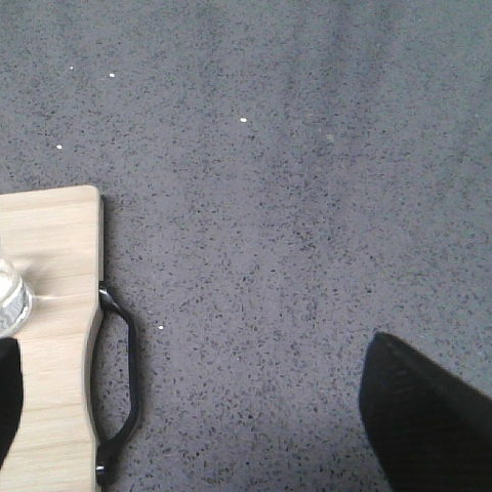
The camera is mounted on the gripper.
How far off is the black handle at 110,448 from the hand's fingertips?
A: 13 inches B: 27 inches C: 6 inches D: 3 inches
=> C
